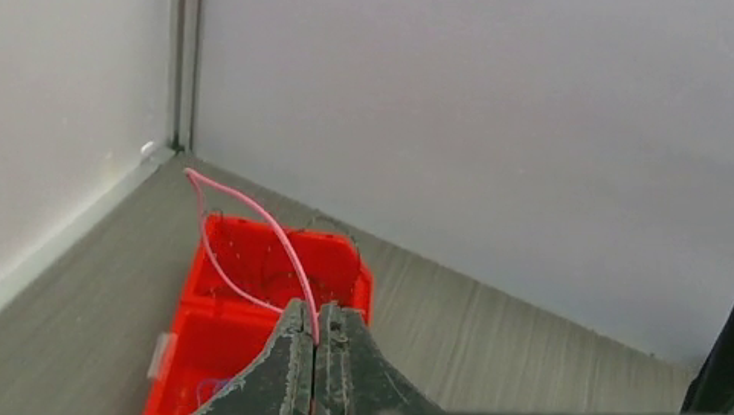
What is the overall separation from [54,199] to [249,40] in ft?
0.928

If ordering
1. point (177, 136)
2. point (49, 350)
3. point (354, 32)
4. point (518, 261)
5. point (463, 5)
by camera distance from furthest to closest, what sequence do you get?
point (177, 136) > point (518, 261) > point (354, 32) > point (463, 5) > point (49, 350)

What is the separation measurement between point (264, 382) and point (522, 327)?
68.7 cm

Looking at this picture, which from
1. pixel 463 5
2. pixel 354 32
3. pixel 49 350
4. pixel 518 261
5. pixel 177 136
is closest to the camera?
pixel 49 350

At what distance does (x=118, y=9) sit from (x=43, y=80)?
116 mm

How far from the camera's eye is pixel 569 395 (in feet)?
2.248

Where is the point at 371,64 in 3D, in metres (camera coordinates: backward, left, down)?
(-0.736, -0.004, -0.156)

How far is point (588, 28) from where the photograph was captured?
638 millimetres

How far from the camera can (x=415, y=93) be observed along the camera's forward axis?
0.736m

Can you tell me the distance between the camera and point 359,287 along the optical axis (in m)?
0.667

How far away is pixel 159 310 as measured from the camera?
64.7cm

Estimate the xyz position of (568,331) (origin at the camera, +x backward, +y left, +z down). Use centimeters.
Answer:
(-75.7, -22.9, 14.3)

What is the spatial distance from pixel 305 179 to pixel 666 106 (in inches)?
16.65

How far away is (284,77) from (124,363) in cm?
37.5

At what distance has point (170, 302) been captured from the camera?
2.155 ft

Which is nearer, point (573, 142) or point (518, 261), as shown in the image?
point (573, 142)

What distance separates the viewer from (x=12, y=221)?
0.626m

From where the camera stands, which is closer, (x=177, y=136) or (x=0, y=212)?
(x=0, y=212)

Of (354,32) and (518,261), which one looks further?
(518,261)

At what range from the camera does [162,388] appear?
0.495 metres

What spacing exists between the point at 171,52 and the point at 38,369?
0.403 m

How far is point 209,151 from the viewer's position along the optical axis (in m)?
0.881

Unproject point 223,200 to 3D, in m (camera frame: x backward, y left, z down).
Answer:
(-0.803, 0.177, -0.008)
